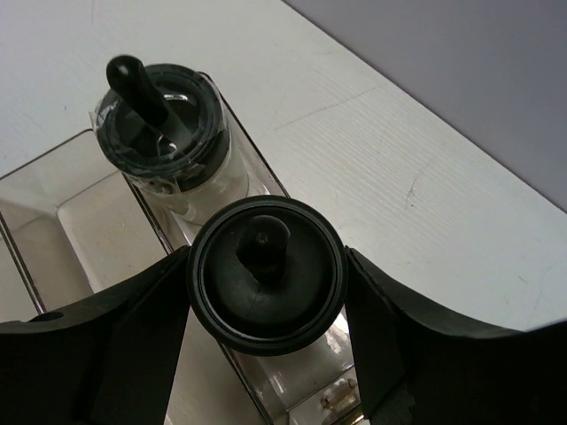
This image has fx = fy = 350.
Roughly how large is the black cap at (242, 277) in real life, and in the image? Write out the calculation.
Real size ≈ 5.4 cm
Edges: (187, 282), (345, 269)
Size in pixels = √((345 - 187)² + (282 - 269)²) = 159 px
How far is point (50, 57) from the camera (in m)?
0.302
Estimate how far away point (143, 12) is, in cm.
31.0
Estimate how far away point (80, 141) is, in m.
0.226
